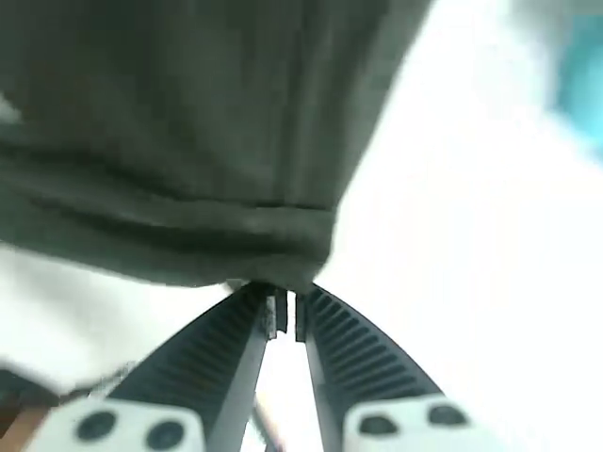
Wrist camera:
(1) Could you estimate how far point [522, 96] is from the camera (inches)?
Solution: From the viewpoint of this photo, point [522, 96] is 4.4 in away.
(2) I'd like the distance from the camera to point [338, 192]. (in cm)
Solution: Measured from the camera, point [338, 192] is 13.8 cm away.
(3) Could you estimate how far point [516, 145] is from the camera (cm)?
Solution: Measured from the camera, point [516, 145] is 12.1 cm away.
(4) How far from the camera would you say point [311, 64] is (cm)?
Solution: The distance between the lens and point [311, 64] is 11.3 cm.
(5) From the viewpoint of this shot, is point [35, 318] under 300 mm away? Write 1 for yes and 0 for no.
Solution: 1
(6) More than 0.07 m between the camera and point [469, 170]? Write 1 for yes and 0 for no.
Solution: 1
